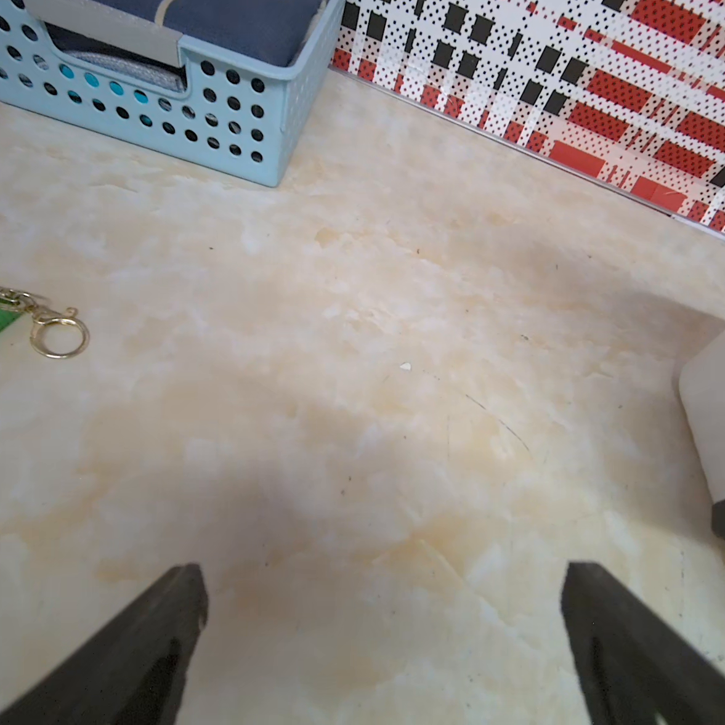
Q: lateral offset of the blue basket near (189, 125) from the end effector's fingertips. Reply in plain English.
Best guess: 5.1 in to the left.

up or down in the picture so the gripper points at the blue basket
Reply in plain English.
The gripper should go up.

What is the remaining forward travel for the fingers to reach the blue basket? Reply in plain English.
Looks like 9.8 in.

